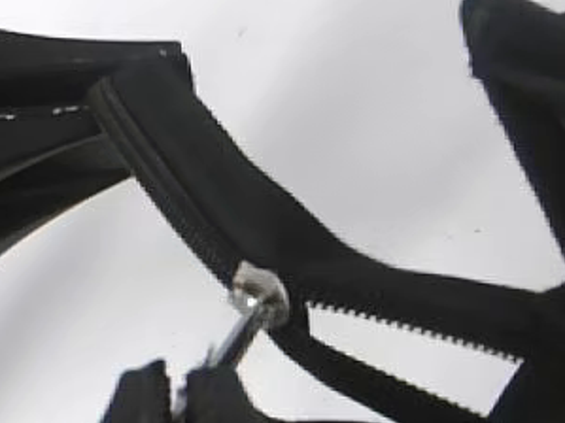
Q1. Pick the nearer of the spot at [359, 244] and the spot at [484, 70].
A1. The spot at [484, 70]

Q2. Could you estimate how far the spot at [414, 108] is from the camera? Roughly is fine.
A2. 37 cm

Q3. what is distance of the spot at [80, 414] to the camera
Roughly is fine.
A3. 43 cm

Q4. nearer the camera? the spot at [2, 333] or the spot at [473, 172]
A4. The spot at [473, 172]

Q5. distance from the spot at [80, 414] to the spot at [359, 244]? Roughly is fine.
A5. 16 cm

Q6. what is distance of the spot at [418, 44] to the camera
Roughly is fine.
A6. 37 cm

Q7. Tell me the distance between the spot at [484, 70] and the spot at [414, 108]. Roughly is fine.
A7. 21 cm

